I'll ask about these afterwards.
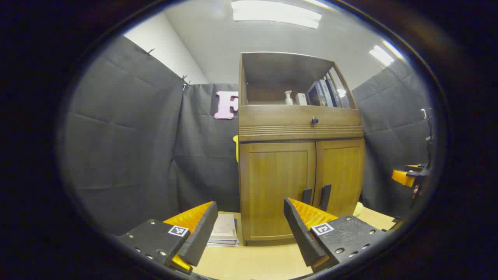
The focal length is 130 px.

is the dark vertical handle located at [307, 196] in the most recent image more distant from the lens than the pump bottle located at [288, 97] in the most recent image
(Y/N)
N
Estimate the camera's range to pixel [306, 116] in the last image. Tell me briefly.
43.5 centimetres from the camera.
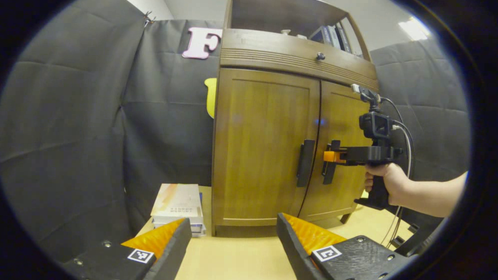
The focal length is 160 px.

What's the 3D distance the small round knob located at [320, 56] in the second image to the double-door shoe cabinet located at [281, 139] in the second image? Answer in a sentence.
It's about 31.2 centimetres.
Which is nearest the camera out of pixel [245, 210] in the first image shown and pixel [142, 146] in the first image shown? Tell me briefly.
Pixel [245, 210] in the first image shown.
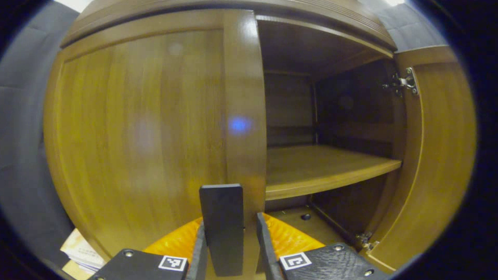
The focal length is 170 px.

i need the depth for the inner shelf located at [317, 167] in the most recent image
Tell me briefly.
Maybe 24.9 centimetres.
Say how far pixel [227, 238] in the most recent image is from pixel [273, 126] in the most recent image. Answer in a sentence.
The distance is about 43.0 centimetres.
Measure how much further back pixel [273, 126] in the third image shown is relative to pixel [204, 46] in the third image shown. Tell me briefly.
Roughly 38.2 centimetres farther from the camera.
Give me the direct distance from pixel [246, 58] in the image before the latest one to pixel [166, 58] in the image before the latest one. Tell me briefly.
Straight line: 74.9 centimetres.
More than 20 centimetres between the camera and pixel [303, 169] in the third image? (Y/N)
Y
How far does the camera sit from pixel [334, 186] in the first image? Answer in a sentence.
The camera is 39.7 centimetres from pixel [334, 186] in the first image.
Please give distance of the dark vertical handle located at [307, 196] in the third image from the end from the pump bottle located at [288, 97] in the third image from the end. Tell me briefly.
Straight line: 55.8 centimetres.
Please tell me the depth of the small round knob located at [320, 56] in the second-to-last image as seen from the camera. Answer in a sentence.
I'd say 38.3 centimetres.
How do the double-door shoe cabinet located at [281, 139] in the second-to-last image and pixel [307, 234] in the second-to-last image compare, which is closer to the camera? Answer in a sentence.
That's pixel [307, 234] in the second-to-last image.
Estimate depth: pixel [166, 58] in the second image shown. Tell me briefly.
Somewhere near 79.9 centimetres.
